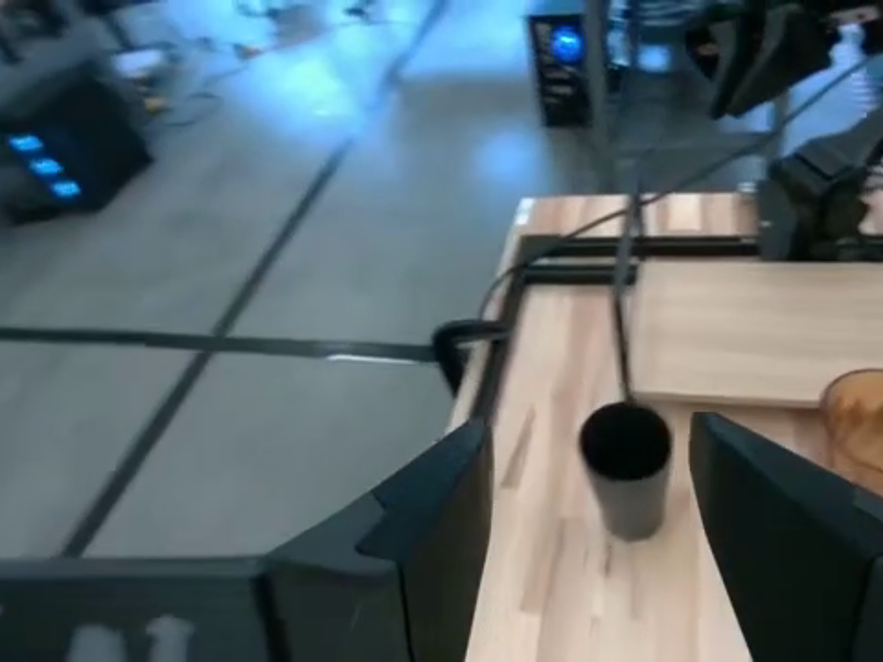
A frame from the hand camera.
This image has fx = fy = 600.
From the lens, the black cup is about 52.3 cm away.
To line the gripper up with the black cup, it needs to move 6.8 cm to the right.
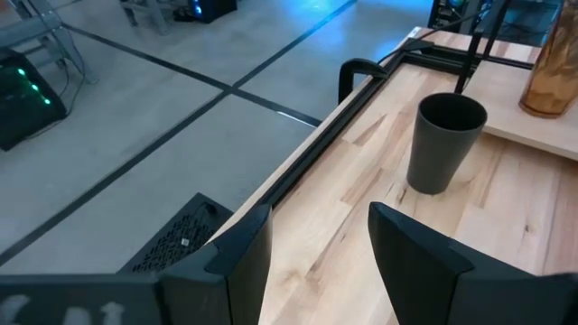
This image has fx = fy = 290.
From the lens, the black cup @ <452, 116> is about 39.1 cm away.
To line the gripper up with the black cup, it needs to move 20.5 cm to the right.
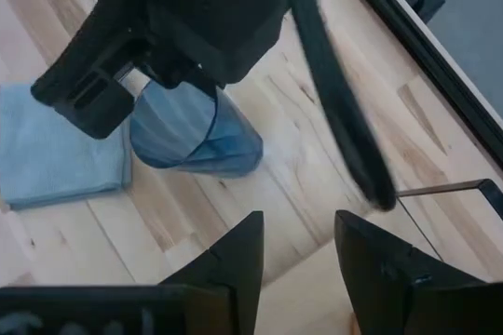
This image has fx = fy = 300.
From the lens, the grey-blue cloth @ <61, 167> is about 35.4 cm away.
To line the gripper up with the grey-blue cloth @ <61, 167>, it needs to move 25.8 cm to the left.
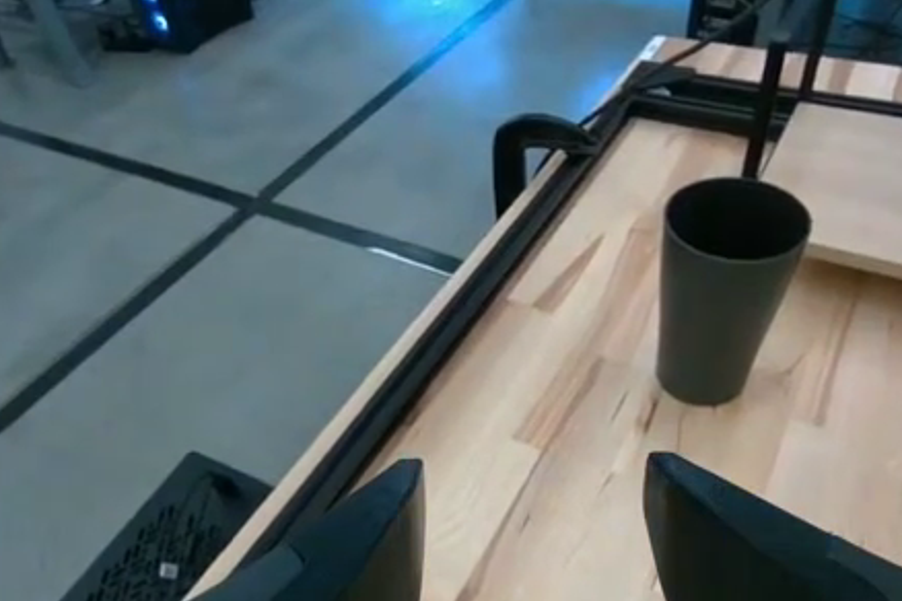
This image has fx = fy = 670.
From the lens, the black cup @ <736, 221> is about 40.2 cm away.
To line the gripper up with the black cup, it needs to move 14.9 cm to the right.
